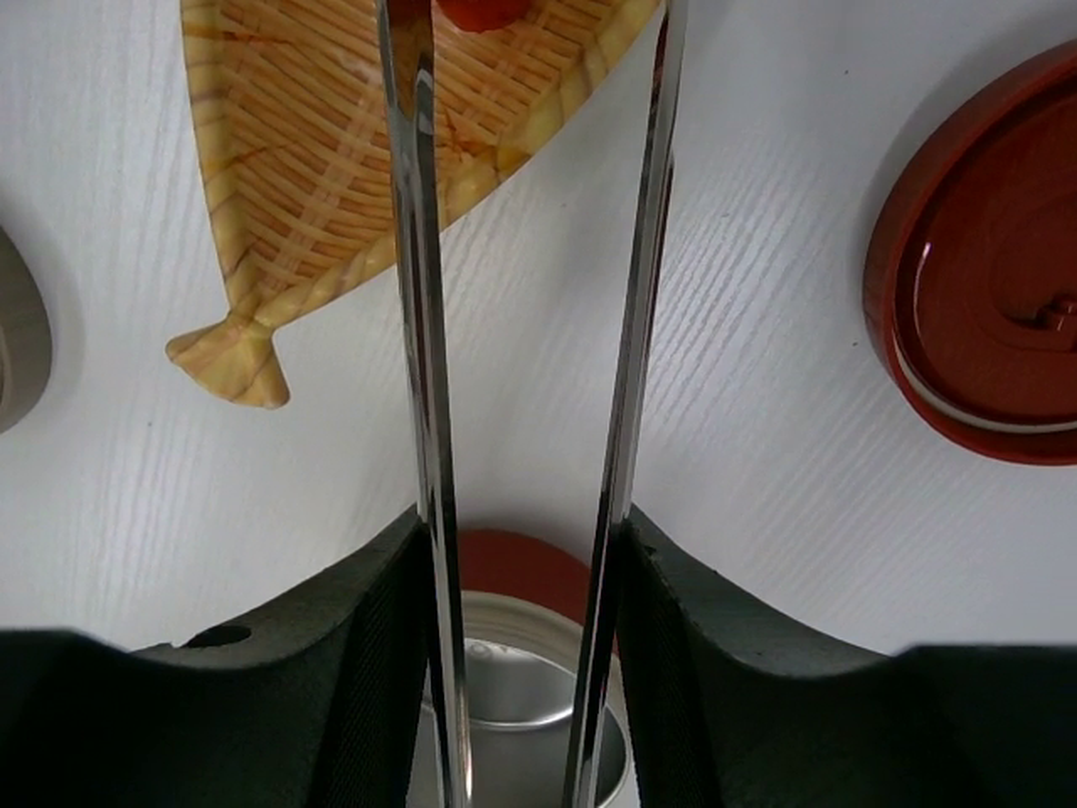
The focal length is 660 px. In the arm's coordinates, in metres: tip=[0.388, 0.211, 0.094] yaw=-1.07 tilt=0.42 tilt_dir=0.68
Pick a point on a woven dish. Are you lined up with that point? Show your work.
Woven dish: pixel (281, 71)
Going straight down, the gripper lands at: (542, 370)
Offset right in the picture ~ -0.063 m
Offset up in the picture ~ 0.087 m
Picture right, in the arm's axes = (cos(yaw), sin(yaw)) = (cos(-1.07), sin(-1.07)) = (0.480, -0.877)
Picture up, in the arm's axes = (-sin(yaw), cos(yaw)) = (0.877, 0.480)
Move = offset right * picture right + offset up * picture up = -0.063 * (0.480, -0.877) + 0.087 * (0.877, 0.480) = (0.046, 0.097) m
Target = tip + move = (0.388, 0.211) + (0.046, 0.097) = (0.434, 0.308) m
Distance to move = sqrt(0.046**2 + 0.097**2) = 0.107 m
Lined up (within 0.02 m)? 0.107 >= 0.02, so no
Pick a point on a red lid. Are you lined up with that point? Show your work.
Red lid: pixel (970, 278)
Going straight down, the gripper lands at: (542, 370)
Offset right in the picture ~ 0.119 m
Offset up in the picture ~ 0.039 m
Picture right, in the arm's axes = (cos(yaw), sin(yaw)) = (cos(-1.07), sin(-1.07)) = (0.480, -0.877)
Picture up, in the arm's axes = (-sin(yaw), cos(yaw)) = (0.877, 0.480)
Move = offset right * picture right + offset up * picture up = 0.119 * (0.480, -0.877) + 0.039 * (0.877, 0.480) = (0.091, -0.086) m
Target = tip + move = (0.388, 0.211) + (0.091, -0.086) = (0.479, 0.125) m
Distance to move = sqrt(0.091**2 + (-0.086)**2) = 0.125 m
Lined up (within 0.02 m)? 0.125 >= 0.02, so no
